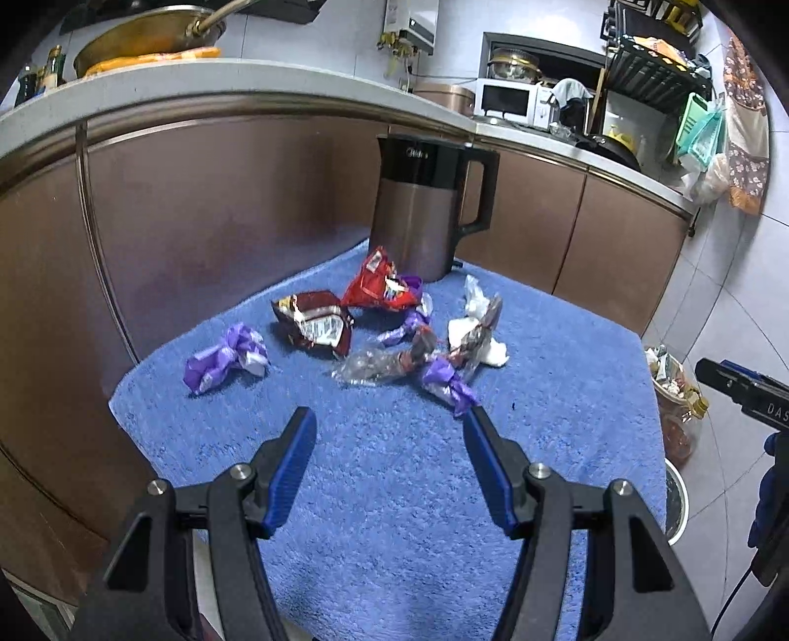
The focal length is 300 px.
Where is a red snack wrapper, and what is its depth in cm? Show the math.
Position in the image: (313, 319)
Edges: (274, 311), (351, 326)
Apparent size = √((351 − 274)² + (326 − 311)²) = 78 px
Actual size ≈ 9.4 cm
Depth = focal length × actual size ÷ apparent size = 300 × 9.4 ÷ 78 = 36.2 cm
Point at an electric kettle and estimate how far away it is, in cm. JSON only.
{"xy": [417, 226], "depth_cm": 45.2}
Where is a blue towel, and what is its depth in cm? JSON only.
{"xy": [390, 546], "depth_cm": 17.6}
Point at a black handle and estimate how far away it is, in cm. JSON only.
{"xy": [488, 159], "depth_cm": 41.4}
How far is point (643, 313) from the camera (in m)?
0.893
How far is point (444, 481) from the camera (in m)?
0.224
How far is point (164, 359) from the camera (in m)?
0.285
